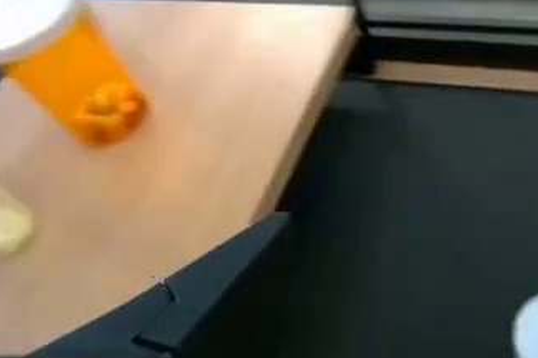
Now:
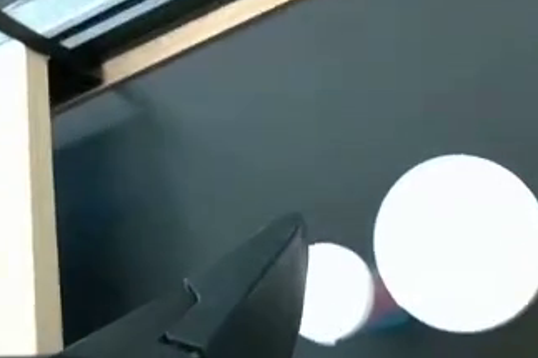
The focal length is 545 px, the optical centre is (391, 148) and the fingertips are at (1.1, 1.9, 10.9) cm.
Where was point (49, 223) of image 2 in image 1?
[295, 154]
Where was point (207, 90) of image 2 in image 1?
[461, 125]
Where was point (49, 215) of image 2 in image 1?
[298, 148]
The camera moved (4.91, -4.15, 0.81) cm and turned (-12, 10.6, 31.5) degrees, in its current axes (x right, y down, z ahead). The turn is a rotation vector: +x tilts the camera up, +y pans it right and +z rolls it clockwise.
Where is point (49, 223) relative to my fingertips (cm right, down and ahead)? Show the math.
In image 1: (295, 154)
Lens distortion: small
Corrected for the turn = (295, 154) rotated by (12, -10.6, -31.5) degrees = (177, 123)
Parallax in x = 177 - 49 = 128 px
Pixels from centre = 177 - 391 = -214 px
Depth = (focal length × move right - pixels from centre × move ahead) / parallax = (545 × 4.91 - (-214) × 0.81) / 128 = (2675.95 - (-173.34)) / 128 = 2849.29 / 128 = 22.3 cm
Right of the camera ≈ -14.2 cm
Down from the camera ≈ 3.1 cm
From the fingertips = (right, down, depth) - fingertips = (-14.2, 3.1, 22.3) - (1.1, 1.9, 10.9) = (-15.3, 1.2, 11.4) cm
If I closed now, would that point be between the fingertips? no
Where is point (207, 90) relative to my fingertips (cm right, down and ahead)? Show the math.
In image 1: (461, 125)
Lens distortion: small
Corrected for the turn = (461, 125) rotated by (12, -10.6, -31.5) degrees = (311, 7)
Parallax in x = 311 - 207 = 104 px
Pixels from centre = 311 - 391 = -80 px
Depth = (focal length × move right - pixels from centre × move ahead) / parallax = (545 × 4.91 - (-80) × 0.81) / 104 = (2675.95 - (-64.8)) / 104 = 2740.75 / 104 = 26.4 cm
Right of the camera = (x - centre x) × depth / focal length = (207 - 391) × 26.4 / 545 = -8.9 cm
Down from the camera = (y - centre y) × depth / focal length = (90 - 148) × 26.4 / 545 = -2.8 cm
From the fingertips = (right, down, depth) - fingertips = (-8.9, -2.8, 26.4) - (1.1, 1.9, 10.9) = (-10.0, -4.7, 15.5) cm
If I closed now, would that point be between the fingertips? no
